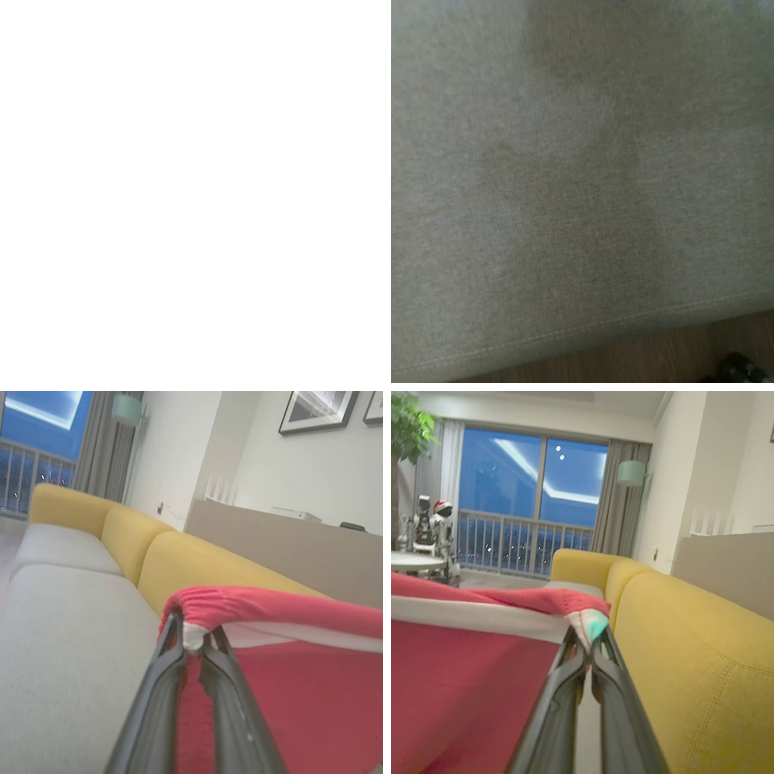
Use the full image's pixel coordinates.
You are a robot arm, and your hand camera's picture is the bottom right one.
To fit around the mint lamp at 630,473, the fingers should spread 0.3 metres.
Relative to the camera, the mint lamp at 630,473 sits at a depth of 2.8 metres.
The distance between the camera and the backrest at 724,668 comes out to 0.4 metres.
